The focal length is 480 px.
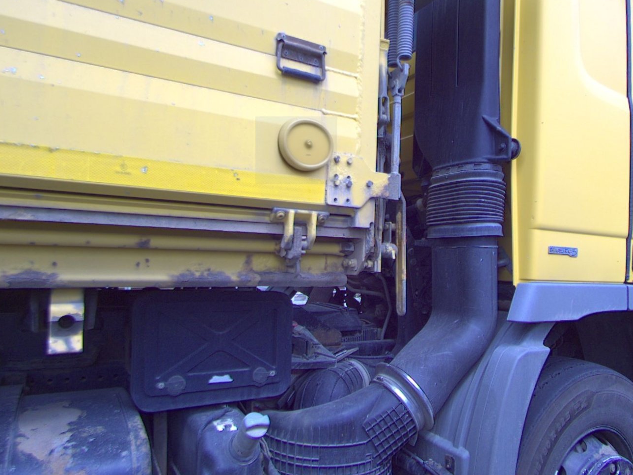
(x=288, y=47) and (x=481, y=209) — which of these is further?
(x=481, y=209)

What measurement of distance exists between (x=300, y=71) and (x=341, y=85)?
0.68ft

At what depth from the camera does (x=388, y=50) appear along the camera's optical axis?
1198 mm

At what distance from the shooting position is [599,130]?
1578mm

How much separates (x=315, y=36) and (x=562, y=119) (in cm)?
103

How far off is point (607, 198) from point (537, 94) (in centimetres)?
52

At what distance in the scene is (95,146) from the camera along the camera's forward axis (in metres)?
1.27

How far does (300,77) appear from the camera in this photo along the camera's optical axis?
46.3 inches

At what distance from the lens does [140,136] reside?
4.35ft

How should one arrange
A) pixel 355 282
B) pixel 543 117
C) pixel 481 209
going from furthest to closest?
pixel 355 282 → pixel 481 209 → pixel 543 117

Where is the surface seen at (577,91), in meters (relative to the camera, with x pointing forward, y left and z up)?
(1.69, -0.94, 0.51)

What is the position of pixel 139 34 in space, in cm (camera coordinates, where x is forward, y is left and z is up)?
(106, 37, 41)

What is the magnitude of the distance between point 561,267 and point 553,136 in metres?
0.44

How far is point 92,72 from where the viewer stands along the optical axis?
4.22 feet

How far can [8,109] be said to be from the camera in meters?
1.16

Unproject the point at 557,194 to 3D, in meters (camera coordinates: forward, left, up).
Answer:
(1.46, -0.75, 0.13)

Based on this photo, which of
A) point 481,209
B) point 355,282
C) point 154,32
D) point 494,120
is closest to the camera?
point 154,32

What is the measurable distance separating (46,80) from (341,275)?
1908mm

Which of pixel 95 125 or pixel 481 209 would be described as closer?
pixel 95 125

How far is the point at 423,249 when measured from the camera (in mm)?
1777

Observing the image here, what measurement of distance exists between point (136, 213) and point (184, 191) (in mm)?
256

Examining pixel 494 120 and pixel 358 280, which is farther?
pixel 358 280

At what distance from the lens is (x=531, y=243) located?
1.43 metres
